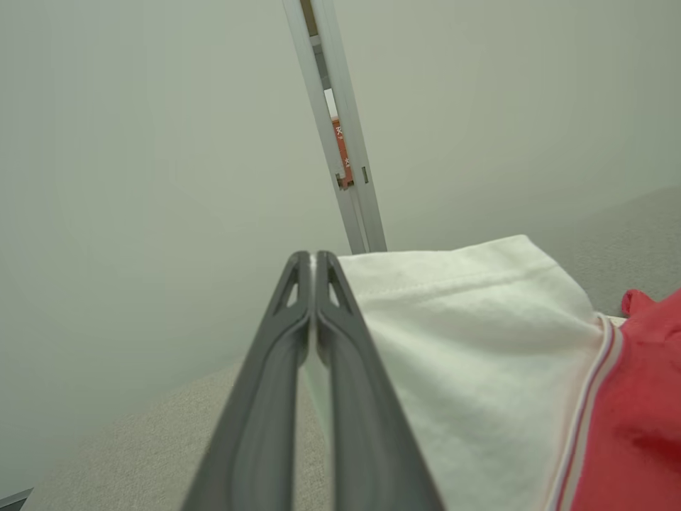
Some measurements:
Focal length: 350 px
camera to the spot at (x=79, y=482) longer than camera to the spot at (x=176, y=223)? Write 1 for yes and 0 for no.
0

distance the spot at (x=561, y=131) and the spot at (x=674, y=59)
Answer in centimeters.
36.6

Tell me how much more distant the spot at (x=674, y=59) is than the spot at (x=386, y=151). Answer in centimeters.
15.4

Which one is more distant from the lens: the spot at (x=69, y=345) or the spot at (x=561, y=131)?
spot at (x=561, y=131)

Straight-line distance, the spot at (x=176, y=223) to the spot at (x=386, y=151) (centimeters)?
43.7

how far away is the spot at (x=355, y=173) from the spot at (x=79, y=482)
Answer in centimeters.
62.7

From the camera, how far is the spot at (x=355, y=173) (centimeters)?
70.2

